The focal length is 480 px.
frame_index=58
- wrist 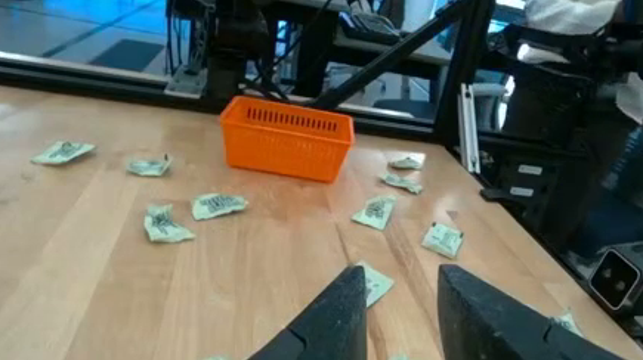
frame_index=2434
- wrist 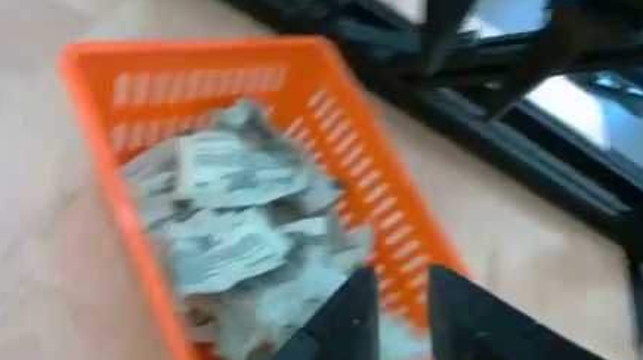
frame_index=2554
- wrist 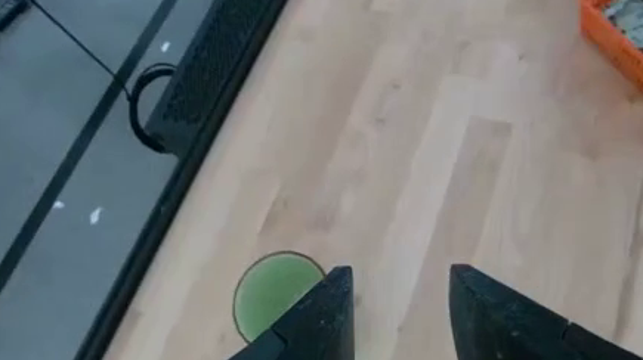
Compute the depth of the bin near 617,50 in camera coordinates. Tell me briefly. About 20.0 inches from the camera.
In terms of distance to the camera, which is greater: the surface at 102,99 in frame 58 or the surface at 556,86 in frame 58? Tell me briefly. The surface at 556,86 in frame 58 is deeper.
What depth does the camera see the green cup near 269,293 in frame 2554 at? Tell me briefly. 17.1 inches from the camera.
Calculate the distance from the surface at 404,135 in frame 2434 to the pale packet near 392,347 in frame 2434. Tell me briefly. Close to 6.5 inches.
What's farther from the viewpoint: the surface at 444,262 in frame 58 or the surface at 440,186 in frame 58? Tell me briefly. The surface at 440,186 in frame 58 is more distant.
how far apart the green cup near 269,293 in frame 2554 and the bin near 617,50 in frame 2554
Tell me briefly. I'd say 17.8 inches.
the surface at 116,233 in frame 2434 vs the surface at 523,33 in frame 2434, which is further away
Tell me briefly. The surface at 523,33 in frame 2434.
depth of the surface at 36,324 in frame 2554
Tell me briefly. It's about 63.3 inches away.
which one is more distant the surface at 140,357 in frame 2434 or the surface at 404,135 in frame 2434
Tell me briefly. The surface at 404,135 in frame 2434 is deeper.
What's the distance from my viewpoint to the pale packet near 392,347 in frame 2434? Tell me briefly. Approximately 6.9 inches.
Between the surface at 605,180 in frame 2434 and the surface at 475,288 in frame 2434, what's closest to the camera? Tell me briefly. The surface at 475,288 in frame 2434, I think.
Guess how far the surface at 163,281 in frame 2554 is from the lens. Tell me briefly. Roughly 22.2 inches from the viewpoint.
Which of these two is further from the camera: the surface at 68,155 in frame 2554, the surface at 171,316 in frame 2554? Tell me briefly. My answer is the surface at 68,155 in frame 2554.
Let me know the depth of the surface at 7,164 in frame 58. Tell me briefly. 18.9 inches.
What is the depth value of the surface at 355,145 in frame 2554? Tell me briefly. It's about 22.6 inches away.
